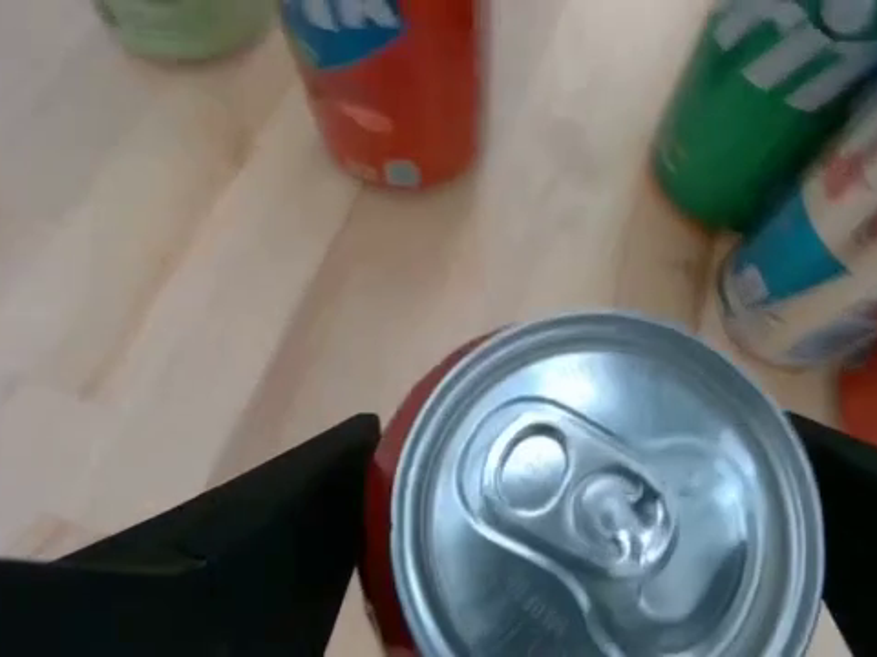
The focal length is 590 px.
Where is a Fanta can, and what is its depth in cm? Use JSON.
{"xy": [388, 52], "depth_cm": 15.9}
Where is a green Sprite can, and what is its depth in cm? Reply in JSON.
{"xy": [181, 30], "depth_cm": 21.9}
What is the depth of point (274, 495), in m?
0.07
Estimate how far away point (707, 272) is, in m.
0.23
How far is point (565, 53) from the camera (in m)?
0.26
